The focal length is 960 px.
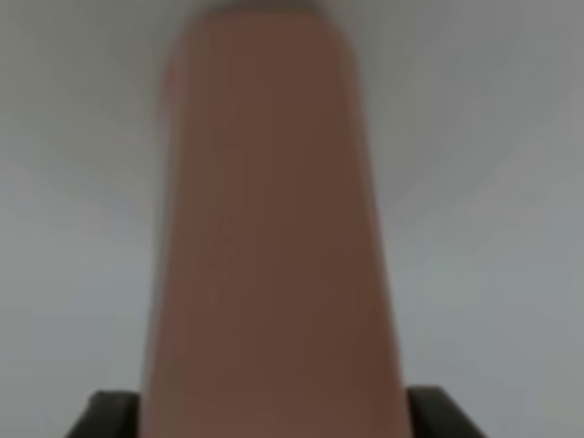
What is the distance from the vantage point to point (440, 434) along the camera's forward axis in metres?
0.105

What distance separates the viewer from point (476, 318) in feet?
0.653

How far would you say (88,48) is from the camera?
15.1 cm

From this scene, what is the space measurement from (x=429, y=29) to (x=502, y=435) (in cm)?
10.5

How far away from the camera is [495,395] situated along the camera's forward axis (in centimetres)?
21.3

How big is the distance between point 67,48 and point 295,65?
38 millimetres

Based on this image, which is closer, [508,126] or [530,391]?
[508,126]

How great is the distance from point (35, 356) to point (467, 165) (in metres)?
0.091

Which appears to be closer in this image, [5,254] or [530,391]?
[5,254]

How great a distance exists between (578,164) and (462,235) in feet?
0.080

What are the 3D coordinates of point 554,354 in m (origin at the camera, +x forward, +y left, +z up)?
(0.208, -0.055, -0.028)

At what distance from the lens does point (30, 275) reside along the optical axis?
6.98 inches

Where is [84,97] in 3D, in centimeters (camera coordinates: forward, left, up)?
(15.6, 3.4, 2.0)

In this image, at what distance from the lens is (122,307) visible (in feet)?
0.606

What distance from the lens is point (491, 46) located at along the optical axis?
160 mm

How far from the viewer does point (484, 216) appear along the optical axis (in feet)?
0.599
